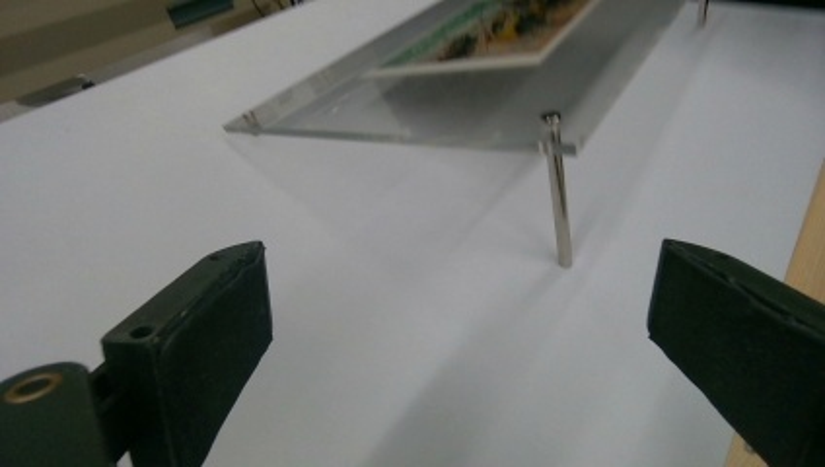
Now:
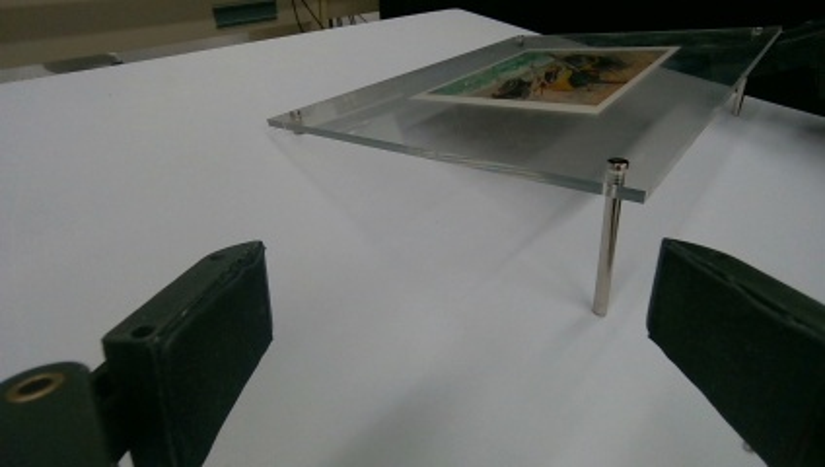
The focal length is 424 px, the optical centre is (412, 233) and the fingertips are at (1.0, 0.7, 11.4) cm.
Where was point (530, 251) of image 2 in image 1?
[494, 215]
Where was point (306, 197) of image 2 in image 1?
[273, 198]
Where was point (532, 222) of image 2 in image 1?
[493, 184]
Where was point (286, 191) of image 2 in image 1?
[253, 195]
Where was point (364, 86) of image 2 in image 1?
[315, 72]
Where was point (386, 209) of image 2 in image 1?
[351, 196]
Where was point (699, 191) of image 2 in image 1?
[661, 119]
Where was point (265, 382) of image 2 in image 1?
[264, 383]
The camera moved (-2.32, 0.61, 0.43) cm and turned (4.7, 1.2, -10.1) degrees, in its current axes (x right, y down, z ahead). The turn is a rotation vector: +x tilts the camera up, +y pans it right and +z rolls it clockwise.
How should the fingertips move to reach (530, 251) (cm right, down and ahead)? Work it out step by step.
In image 1: (494, 215)
Lens distortion: small
With the camera's turn undone = (494, 215) rotated by (-4.7, -1.2, 10.1) degrees = (484, 263)
Shift in x = 484 − 530 = -46 px
Pixels from centre = 484 − 412 = 72 px
Depth = (focal length × move right − pixels from centre × move ahead) / shift = (424 × (-2.32) − 72 × 0.43) / (-46) = (-983.68 − 30.96) / (-46) = -1014.64 / (-46) = 22.1 cm
Right of the camera = (x − centre x) × depth / focal length = (530 − 412) × 22.1 / 424 = 6.2 cm
Down from the camera = (y − centre y) × depth / focal length = (251 − 233) × 22.1 / 424 = 0.9 cm
Offset = (right, down, depth) − fingertips = (6.2, 0.9, 22.1) − (1.0, 0.7, 11.4) = (5.2, 0.2, 10.7) cm
Would closing now pinch that exact spot? no
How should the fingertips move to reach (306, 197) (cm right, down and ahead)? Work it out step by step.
In image 1: (273, 198)
Lens distortion: small
With the camera's turn undone = (273, 198) rotated by (-4.7, -1.2, 10.1) degrees = (269, 208)
Shift in x = 269 − 306 = -37 px
Pixels from centre = 269 − 412 = -143 px
Depth = (focal length × move right − pixels from centre × move ahead) / shift = (424 × (-2.32) − (-143) × 0.43) / (-37) = (-983.68 − (-61.49)) / (-37) = -922.19 / (-37) = 24.9 cm
Right of the camera = (x − centre x) × depth / focal length = (306 − 412) × 24.9 / 424 = -6.2 cm
Down from the camera = (y − centre y) × depth / focal length = (197 − 233) × 24.9 / 424 = -2.1 cm
Offset = (right, down, depth) − fingertips = (-6.2, -2.1, 24.9) − (1.0, 0.7, 11.4) = (-7.2, -2.8, 13.5) cm
Would closing now pinch that exact spot? no
